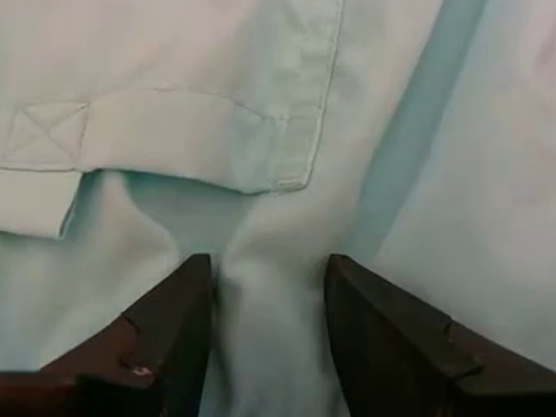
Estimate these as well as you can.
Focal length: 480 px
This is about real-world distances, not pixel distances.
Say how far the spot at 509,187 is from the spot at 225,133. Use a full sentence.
Measured point to point, the spot at 509,187 and the spot at 225,133 are 65 millimetres apart.

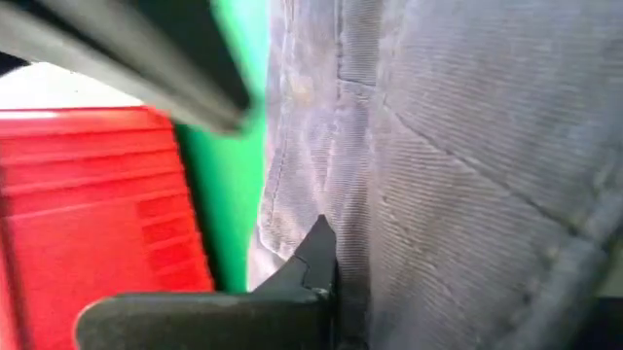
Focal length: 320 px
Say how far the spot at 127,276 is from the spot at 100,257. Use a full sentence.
Measured point to point, the spot at 127,276 and the spot at 100,257 are 35 millimetres apart.

